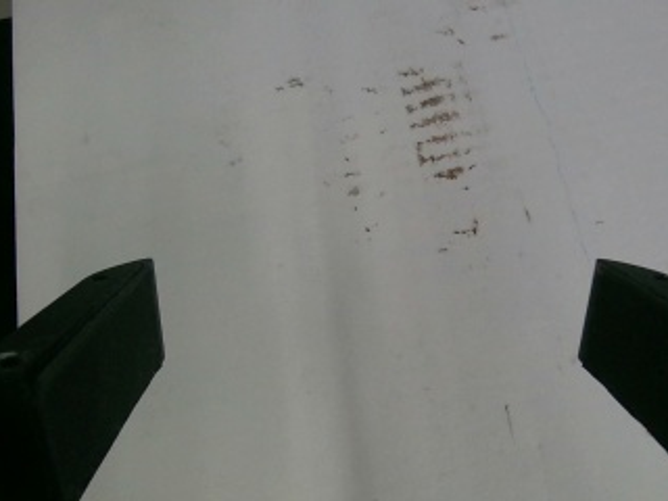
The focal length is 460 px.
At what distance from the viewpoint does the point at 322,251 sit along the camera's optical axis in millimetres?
241

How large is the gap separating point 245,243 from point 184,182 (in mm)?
49

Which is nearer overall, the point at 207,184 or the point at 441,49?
the point at 207,184

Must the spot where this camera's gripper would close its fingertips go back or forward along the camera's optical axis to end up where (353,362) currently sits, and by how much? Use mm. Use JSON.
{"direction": "forward", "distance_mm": 116}

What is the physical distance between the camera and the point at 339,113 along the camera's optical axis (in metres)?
0.260

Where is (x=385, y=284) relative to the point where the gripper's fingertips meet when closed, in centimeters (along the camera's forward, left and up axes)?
(12.5, -1.9, -1.2)

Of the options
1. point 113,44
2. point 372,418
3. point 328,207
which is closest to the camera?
point 372,418

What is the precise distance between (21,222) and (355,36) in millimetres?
216

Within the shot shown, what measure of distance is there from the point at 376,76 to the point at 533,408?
199 millimetres

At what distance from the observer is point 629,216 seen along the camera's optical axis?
249mm

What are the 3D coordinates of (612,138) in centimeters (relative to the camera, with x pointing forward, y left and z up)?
(25.9, -15.9, 6.4)

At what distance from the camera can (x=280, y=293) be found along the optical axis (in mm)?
236

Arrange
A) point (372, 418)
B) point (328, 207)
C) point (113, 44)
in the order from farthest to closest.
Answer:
1. point (113, 44)
2. point (328, 207)
3. point (372, 418)

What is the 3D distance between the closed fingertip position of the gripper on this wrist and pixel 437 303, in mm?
134

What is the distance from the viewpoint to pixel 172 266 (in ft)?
0.783

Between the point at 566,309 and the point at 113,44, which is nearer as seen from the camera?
the point at 566,309

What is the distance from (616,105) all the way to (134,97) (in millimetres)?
280

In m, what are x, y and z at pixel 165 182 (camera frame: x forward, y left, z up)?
(0.249, 0.093, 0.037)

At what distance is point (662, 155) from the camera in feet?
0.843

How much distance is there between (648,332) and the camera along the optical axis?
7.7cm

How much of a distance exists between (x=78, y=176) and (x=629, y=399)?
10.47 inches

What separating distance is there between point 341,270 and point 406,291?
0.035m

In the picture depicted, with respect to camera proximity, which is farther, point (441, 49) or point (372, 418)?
point (441, 49)

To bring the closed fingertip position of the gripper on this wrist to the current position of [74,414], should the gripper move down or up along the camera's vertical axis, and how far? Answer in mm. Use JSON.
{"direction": "down", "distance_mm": 17}

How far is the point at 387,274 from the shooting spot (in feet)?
0.785

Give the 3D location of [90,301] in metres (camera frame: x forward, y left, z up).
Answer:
(0.076, 0.041, -0.009)

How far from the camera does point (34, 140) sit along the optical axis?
254 mm
